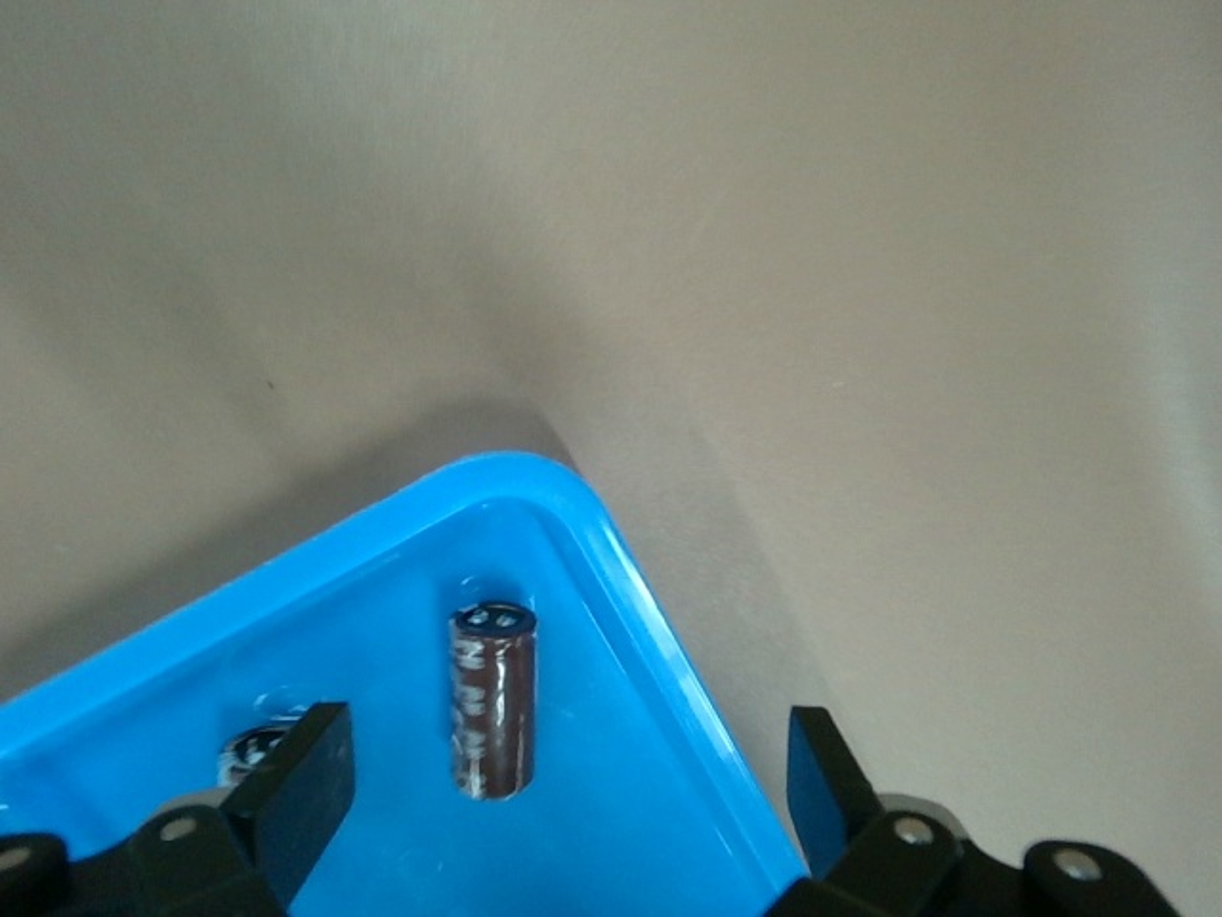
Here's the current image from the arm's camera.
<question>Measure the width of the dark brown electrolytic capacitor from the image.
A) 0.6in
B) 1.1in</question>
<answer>B</answer>
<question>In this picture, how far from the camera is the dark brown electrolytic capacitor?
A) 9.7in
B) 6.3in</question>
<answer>A</answer>
